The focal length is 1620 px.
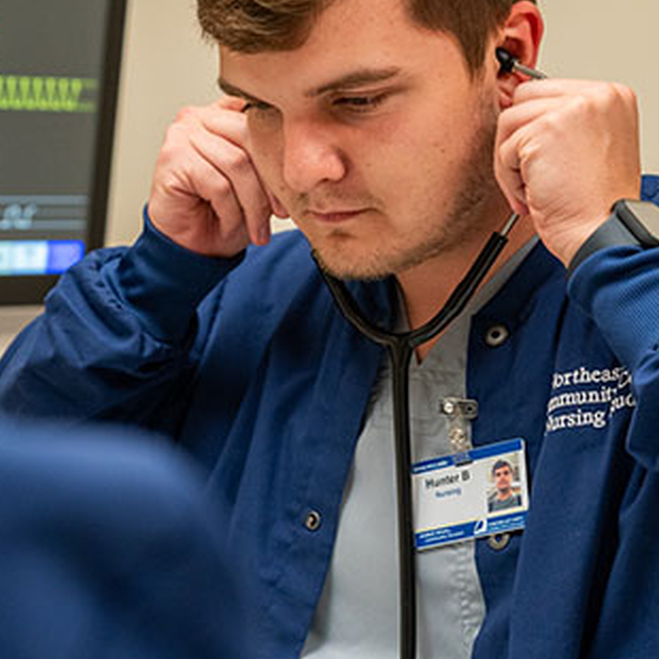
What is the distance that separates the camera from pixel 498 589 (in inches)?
54.3

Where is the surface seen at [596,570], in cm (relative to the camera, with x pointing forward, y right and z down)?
(133, 22, 20)

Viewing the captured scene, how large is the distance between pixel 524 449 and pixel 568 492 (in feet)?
0.26

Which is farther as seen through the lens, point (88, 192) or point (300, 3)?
point (88, 192)

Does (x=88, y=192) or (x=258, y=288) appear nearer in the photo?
(x=258, y=288)

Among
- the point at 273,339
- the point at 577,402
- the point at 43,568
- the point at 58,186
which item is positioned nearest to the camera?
the point at 43,568

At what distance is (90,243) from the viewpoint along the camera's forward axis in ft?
7.66

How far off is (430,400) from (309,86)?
0.31m

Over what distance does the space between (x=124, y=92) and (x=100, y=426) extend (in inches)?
40.5

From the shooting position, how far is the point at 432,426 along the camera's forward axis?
4.85 feet

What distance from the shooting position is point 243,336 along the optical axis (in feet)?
5.45

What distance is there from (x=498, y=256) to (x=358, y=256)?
13 centimetres

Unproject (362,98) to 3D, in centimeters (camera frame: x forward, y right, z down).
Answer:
(142, 3, -20)

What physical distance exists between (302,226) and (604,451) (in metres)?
0.35

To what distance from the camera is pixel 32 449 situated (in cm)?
41

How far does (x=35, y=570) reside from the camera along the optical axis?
0.40 metres

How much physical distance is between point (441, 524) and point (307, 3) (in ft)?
1.52

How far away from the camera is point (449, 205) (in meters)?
1.45

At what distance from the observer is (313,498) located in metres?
1.49

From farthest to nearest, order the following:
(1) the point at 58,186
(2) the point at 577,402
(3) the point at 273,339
(1) the point at 58,186 → (3) the point at 273,339 → (2) the point at 577,402

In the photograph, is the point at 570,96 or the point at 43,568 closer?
the point at 43,568

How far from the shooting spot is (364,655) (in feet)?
4.71

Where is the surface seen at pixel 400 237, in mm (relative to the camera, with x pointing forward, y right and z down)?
(1446, 63, -82)
